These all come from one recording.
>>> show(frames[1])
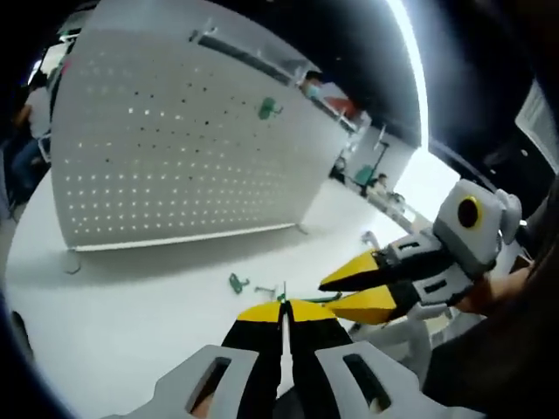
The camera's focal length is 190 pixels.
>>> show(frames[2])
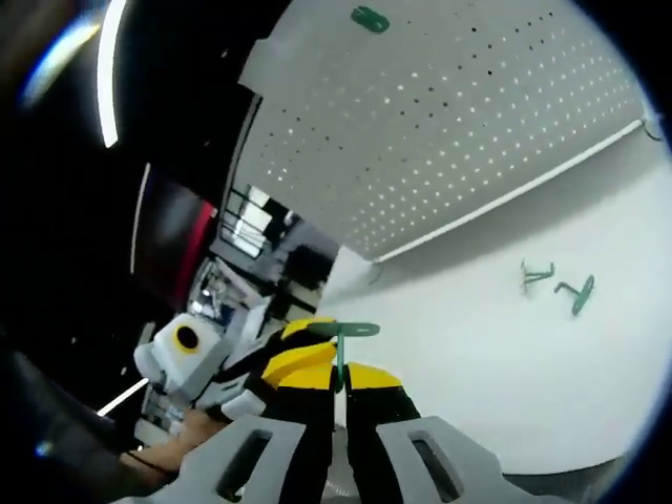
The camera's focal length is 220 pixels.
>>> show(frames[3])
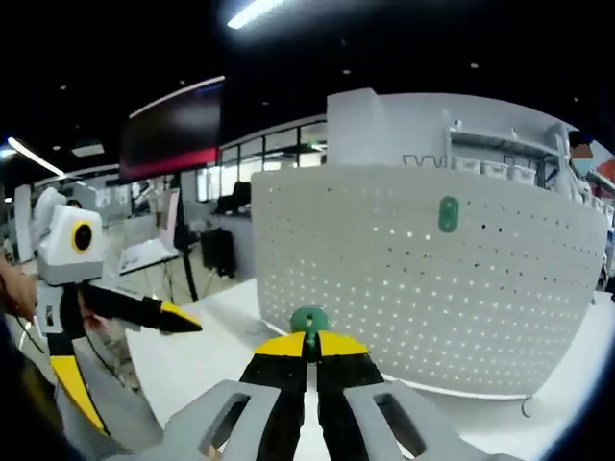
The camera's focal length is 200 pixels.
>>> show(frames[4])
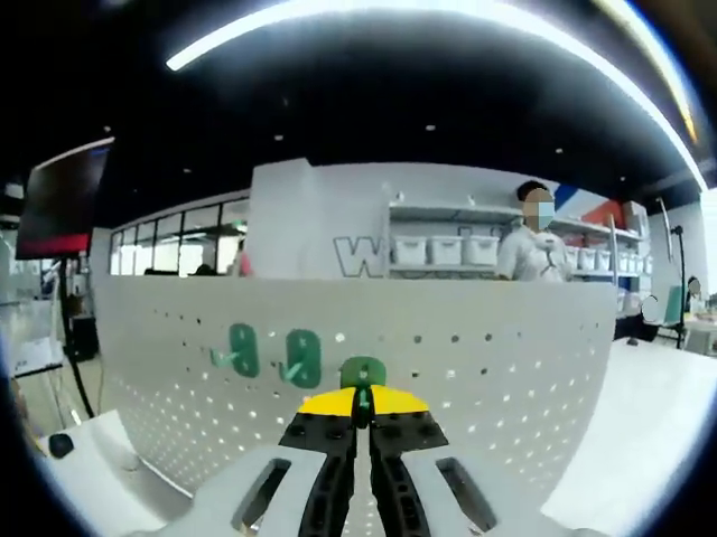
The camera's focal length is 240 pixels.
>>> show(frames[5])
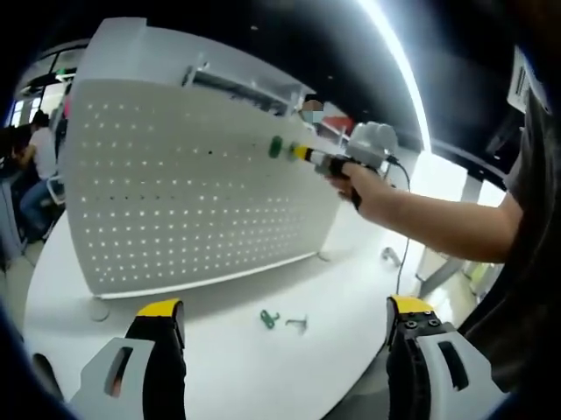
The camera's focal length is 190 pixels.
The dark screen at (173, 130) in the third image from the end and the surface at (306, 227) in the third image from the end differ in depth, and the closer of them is the surface at (306, 227) in the third image from the end.
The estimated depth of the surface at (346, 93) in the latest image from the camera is three hundred seven centimetres.
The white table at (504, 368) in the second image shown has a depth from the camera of seventeen centimetres.
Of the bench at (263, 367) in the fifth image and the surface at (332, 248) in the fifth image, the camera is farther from the surface at (332, 248) in the fifth image.
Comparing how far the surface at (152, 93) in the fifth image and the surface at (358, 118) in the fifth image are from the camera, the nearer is the surface at (152, 93) in the fifth image.
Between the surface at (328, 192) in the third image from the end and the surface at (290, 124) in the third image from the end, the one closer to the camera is the surface at (328, 192) in the third image from the end.
